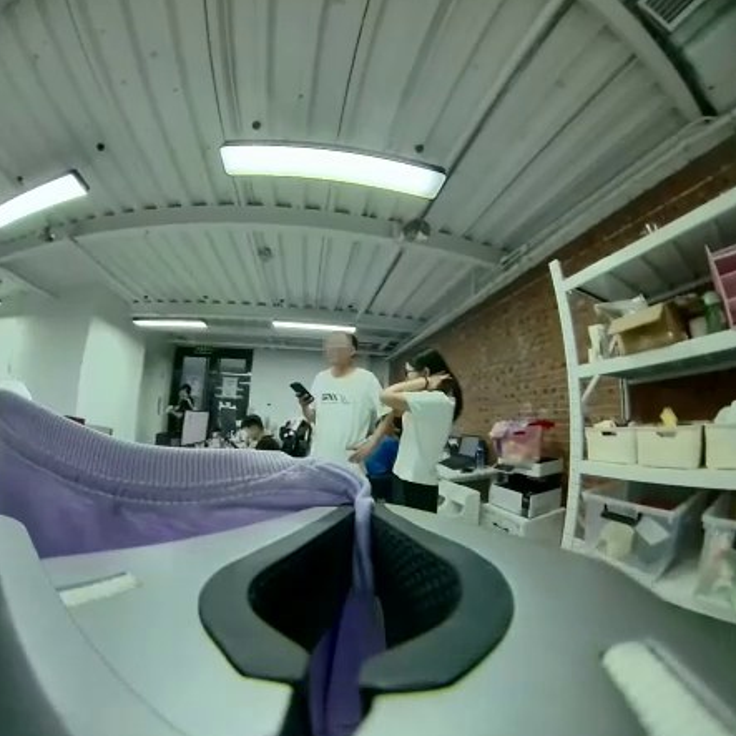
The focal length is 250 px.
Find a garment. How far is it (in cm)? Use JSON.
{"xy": [431, 411], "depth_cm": 112.1}
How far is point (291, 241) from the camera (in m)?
2.208
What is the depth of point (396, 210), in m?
1.808
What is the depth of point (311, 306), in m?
3.707
